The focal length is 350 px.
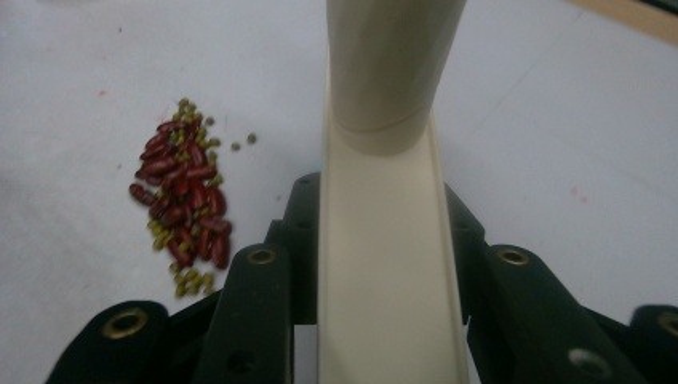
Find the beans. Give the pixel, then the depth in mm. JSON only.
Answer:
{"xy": [184, 208], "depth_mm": 162}

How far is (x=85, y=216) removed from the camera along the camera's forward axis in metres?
0.160

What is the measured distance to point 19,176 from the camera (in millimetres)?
170

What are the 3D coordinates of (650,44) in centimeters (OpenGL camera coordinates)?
(23.3, 11.0, -25.9)

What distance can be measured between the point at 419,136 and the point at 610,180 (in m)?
0.160

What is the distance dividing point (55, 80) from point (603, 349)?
0.905 feet

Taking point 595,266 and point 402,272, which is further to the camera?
point 595,266

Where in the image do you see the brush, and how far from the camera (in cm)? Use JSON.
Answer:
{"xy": [382, 264], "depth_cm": 7.5}

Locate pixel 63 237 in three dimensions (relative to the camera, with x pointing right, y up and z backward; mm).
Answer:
(-123, -21, -154)

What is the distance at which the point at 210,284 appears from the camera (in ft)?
0.480

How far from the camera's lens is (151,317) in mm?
60

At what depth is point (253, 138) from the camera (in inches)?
7.43

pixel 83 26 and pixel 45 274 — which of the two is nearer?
pixel 45 274

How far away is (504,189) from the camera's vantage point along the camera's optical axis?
18.1 cm

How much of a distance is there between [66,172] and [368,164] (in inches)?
6.57

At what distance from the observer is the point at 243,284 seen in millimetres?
64

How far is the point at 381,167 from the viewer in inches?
3.50

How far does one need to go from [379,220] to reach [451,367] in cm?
3.3

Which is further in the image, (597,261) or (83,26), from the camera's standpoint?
(83,26)
